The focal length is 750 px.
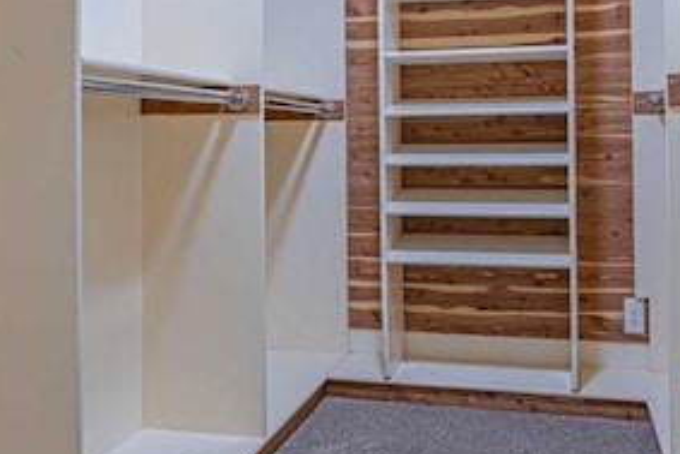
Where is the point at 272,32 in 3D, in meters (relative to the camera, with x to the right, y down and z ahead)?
(-0.26, -0.78, 2.93)

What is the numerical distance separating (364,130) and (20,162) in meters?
1.67

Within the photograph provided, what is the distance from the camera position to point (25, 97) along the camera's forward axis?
1372 mm

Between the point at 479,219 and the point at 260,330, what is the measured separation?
45.1 inches

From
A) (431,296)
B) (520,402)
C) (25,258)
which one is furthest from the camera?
(431,296)

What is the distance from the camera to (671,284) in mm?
1862

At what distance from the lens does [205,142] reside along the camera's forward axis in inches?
84.4

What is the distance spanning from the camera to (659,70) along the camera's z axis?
8.46 feet

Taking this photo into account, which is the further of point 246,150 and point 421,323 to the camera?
point 421,323

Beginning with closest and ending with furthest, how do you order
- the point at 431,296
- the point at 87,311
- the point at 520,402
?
the point at 87,311 < the point at 520,402 < the point at 431,296

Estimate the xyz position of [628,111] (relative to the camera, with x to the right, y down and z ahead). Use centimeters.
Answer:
(105, -42, 265)

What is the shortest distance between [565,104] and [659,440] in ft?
3.45

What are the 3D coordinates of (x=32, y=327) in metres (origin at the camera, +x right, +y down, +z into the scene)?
(-0.55, 0.18, 1.42)

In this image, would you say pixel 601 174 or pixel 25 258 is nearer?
pixel 25 258

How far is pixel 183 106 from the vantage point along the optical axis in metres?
2.14

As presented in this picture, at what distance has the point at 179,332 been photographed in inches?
87.2

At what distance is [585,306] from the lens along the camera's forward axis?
9.04 ft

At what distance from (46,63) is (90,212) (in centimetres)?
70

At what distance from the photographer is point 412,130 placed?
9.46 ft

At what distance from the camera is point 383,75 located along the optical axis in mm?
2529

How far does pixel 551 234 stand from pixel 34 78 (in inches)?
76.1

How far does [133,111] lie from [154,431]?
915 mm

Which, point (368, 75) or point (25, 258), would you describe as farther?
point (368, 75)
